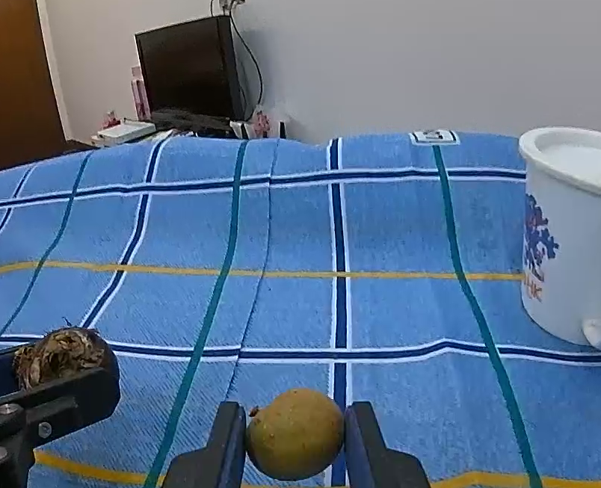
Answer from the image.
depth at the surface at (75, 334): 16.0 centimeters
depth at the surface at (503, 253): 29.1 centimeters
depth at the surface at (318, 397): 11.7 centimeters
depth at the surface at (168, 105): 209.7 centimeters
depth at the surface at (548, 333): 22.5 centimeters
depth at the surface at (48, 319): 27.2 centimeters
